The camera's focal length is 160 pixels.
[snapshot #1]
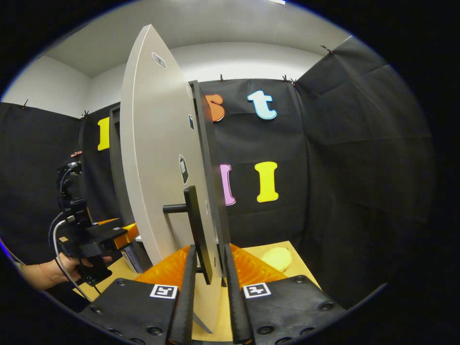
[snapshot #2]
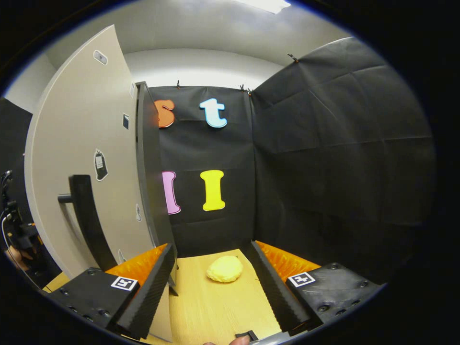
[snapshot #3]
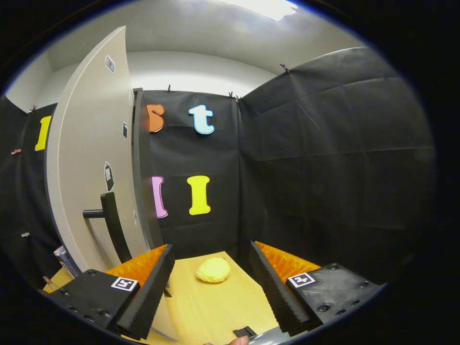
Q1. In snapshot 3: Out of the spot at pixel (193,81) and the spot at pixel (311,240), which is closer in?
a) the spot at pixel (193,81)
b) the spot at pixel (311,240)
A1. b

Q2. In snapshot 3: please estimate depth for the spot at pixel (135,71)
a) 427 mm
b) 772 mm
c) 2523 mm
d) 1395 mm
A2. b

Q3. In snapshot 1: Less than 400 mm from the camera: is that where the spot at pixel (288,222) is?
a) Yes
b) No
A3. b

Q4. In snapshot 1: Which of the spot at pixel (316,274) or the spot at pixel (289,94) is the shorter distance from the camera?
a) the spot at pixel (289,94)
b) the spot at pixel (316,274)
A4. b

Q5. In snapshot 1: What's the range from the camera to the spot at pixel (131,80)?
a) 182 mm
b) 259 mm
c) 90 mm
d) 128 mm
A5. c

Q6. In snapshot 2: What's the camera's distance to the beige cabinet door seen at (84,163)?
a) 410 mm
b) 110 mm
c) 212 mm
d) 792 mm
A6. b

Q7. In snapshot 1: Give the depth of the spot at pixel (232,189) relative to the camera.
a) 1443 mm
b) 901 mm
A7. b

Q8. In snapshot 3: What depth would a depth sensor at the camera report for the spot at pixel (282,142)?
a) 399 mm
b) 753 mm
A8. b

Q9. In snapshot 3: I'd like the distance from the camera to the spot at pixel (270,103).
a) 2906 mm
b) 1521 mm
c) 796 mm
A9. c

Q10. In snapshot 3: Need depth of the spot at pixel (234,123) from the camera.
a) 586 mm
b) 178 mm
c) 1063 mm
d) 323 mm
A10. c

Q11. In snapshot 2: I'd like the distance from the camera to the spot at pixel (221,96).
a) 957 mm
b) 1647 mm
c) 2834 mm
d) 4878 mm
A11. a

